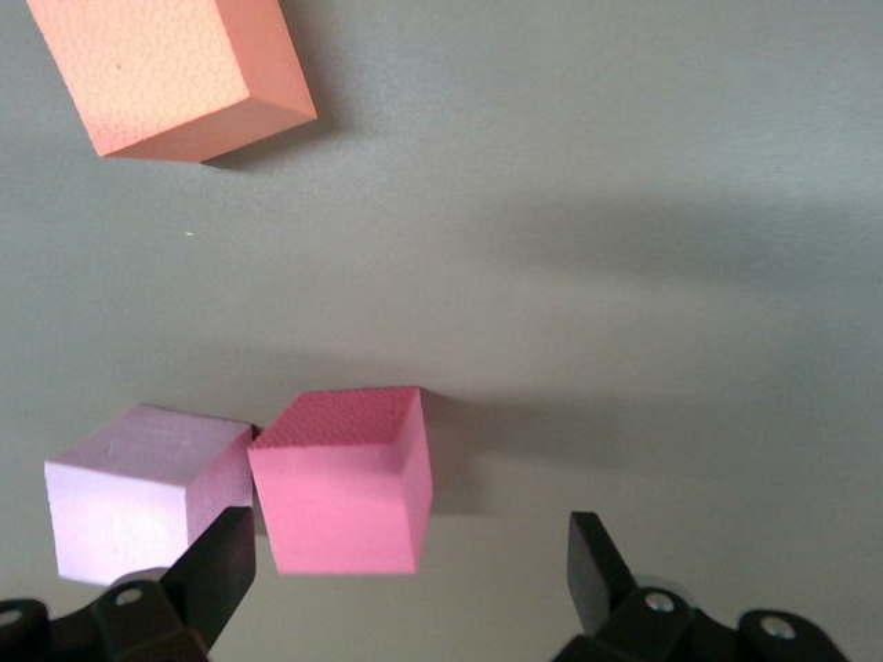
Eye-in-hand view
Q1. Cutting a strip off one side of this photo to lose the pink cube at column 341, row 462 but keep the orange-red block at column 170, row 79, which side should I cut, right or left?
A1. Right.

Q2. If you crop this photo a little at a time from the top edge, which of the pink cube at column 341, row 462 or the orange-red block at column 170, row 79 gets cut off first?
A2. The orange-red block.

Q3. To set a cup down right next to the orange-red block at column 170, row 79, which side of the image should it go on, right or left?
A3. Left.

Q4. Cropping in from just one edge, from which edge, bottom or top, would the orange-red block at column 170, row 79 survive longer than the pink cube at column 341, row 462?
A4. Bottom.

